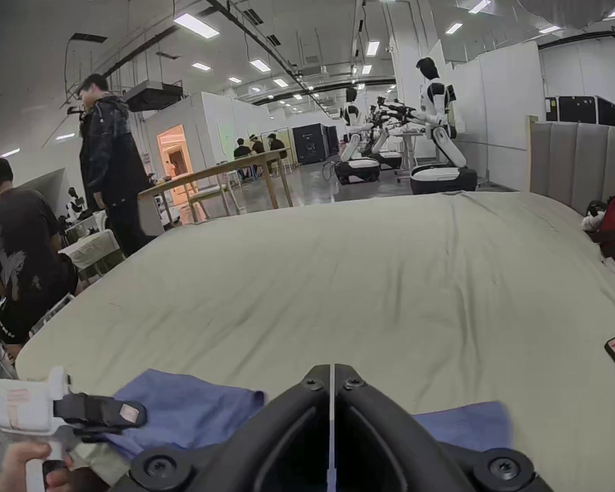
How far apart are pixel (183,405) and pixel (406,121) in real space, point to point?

Pixel (183,405) and pixel (406,121) sit about 114.4 inches from each other.

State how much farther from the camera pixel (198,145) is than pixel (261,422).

The extra depth of pixel (198,145) over pixel (261,422) is 252.4 inches.

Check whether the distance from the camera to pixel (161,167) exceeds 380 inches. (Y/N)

N

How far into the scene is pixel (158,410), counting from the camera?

Pixel (158,410) appears at a camera distance of 10.1 inches.

